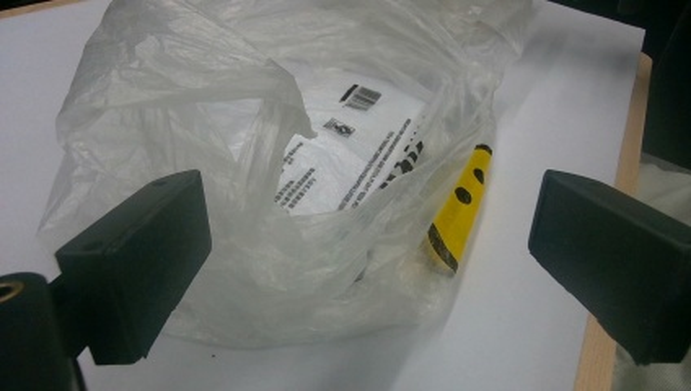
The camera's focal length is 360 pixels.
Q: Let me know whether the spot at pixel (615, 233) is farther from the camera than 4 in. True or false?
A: False
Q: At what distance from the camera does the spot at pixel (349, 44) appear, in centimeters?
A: 34.4 cm
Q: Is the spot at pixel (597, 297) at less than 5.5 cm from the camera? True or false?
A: False
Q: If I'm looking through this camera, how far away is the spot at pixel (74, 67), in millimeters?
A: 281 mm
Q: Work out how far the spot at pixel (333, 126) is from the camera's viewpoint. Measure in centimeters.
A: 27.7 cm
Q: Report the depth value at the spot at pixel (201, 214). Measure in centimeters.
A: 8.9 cm
